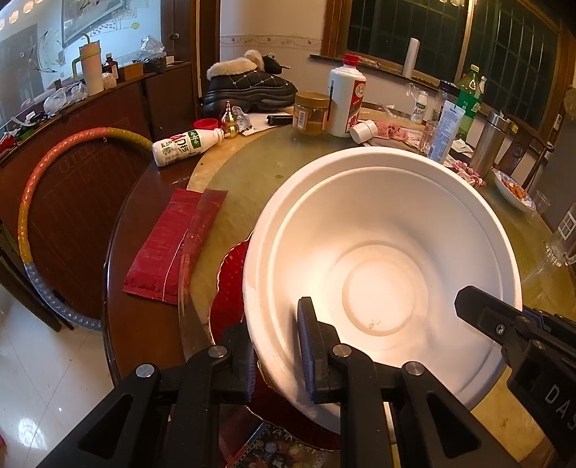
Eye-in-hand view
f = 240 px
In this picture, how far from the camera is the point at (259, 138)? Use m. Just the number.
0.451

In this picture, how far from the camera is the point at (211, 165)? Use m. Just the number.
0.414

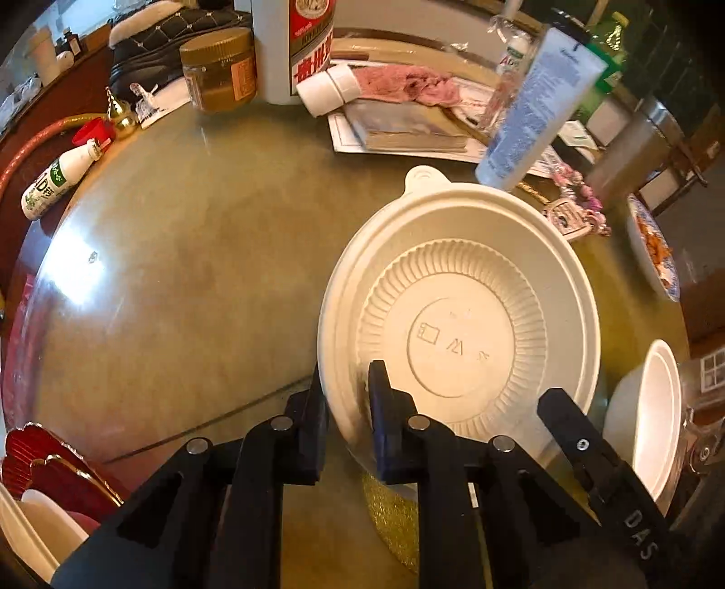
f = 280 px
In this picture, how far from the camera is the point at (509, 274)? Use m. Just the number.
0.144

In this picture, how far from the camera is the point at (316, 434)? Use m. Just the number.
0.075

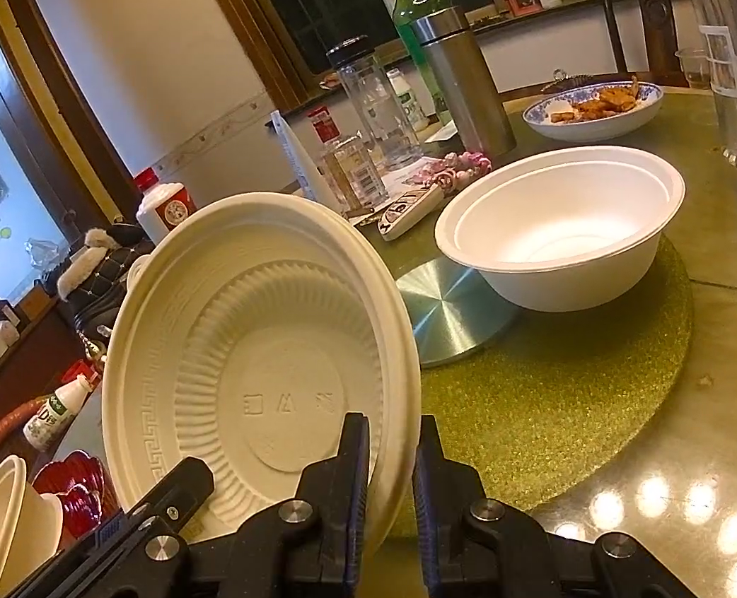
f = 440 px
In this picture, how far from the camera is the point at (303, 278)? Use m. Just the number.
0.171

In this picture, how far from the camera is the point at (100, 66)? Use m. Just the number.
1.525

